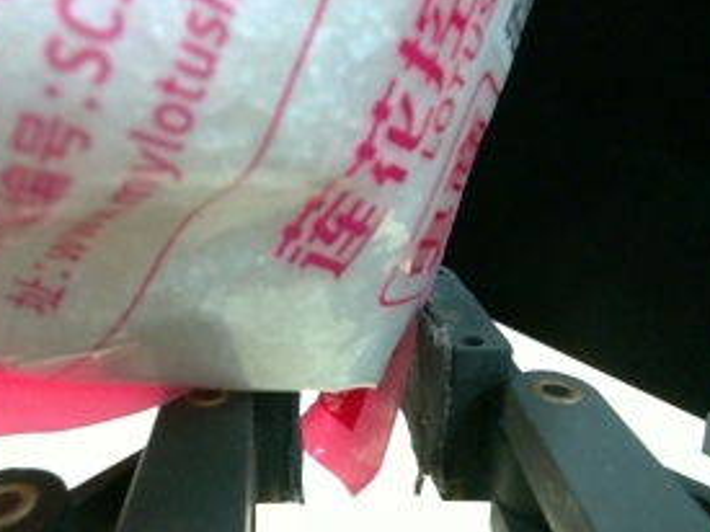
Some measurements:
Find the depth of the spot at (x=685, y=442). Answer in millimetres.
about 275 mm
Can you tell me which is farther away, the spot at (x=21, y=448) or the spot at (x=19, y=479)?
the spot at (x=21, y=448)
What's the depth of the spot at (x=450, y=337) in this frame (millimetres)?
about 78 mm
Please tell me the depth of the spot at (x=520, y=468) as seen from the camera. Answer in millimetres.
about 73 mm
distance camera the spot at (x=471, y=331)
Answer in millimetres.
about 80 mm
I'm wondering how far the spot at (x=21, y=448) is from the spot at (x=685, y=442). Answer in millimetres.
about 281 mm
